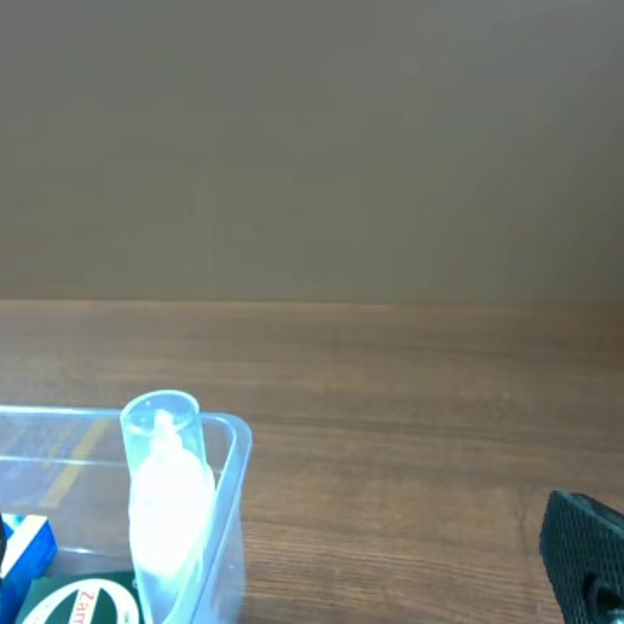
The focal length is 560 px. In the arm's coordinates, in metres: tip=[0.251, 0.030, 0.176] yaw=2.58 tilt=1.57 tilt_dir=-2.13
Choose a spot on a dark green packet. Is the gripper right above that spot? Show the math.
Dark green packet: at (87, 598)
Where the gripper would land: below the picture
Offset right in the picture ≈ -0.107 m
Offset up in the picture ≈ 0.111 m
Picture right, in the arm's axes = (cos(yaw), sin(yaw)) = (cos(2.58), sin(2.58)) = (-0.846, 0.533)
Picture up, in the arm's axes = (-sin(yaw), cos(yaw)) = (-0.533, -0.846)
Move = offset right · picture right + offset up · picture up = -0.107 · (-0.846, 0.533) + 0.111 · (-0.533, -0.846) = (0.031, -0.151) m
New position = tip + move = (0.251, 0.030) + (0.031, -0.151) = (0.282, -0.121) m
Length of the move = √(0.031² + (-0.151)²) = 0.154 m
Lined up (within 0.02 m)? 0.154 ≥ 0.02, so no
